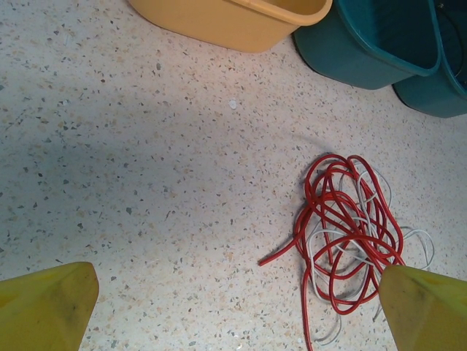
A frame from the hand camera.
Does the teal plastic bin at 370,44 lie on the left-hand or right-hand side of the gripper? right
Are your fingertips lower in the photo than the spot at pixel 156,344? no
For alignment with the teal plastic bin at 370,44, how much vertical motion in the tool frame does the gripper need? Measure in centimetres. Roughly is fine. up by 6 centimetres
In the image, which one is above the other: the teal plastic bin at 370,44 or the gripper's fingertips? the teal plastic bin at 370,44
